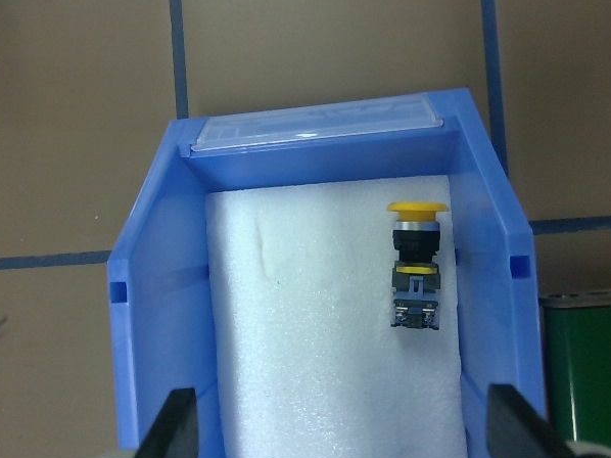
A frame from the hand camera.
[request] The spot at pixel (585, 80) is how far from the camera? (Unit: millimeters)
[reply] 341 mm
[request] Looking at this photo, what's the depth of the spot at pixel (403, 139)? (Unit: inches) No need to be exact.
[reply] 12 in
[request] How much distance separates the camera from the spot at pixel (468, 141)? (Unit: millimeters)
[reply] 266 mm
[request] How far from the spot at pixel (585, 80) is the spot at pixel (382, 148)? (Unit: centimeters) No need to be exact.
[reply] 17 cm
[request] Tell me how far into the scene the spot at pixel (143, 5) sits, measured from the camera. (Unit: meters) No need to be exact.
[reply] 0.38 m
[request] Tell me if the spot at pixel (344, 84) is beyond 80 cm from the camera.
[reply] No
